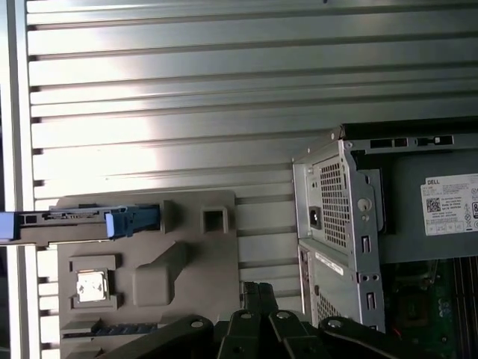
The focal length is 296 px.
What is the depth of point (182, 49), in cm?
37.8
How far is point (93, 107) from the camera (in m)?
0.371
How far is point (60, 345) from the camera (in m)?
0.350
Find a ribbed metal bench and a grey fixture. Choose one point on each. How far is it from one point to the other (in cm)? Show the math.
Ribbed metal bench: at (223, 76), depth ≈ 37.8 cm
Grey fixture: at (186, 246), depth ≈ 36.0 cm
Gap in the image plane ≈ 21.9 cm
Depth gap = 37.8 - 36.0 = 1.8 cm
Distance = √(gap in the image plane² + depth gap²) = √(21.9² + 1.8²) = 22.0 cm
